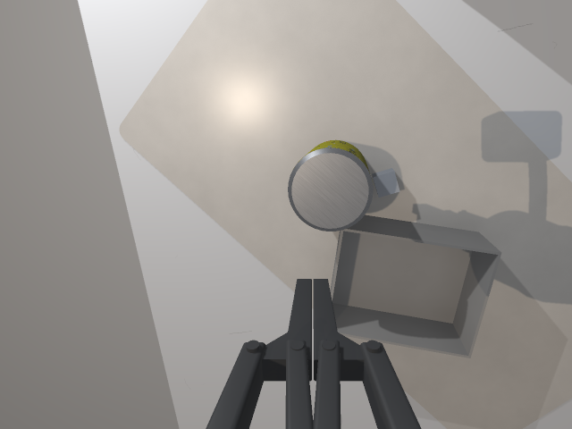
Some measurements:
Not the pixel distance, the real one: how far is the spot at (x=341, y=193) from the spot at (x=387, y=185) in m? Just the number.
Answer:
0.10
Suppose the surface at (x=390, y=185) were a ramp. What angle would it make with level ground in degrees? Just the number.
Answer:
0
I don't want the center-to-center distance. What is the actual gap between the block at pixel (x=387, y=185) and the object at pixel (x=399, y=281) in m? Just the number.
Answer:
0.03
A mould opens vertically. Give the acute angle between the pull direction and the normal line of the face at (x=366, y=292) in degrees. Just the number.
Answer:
0
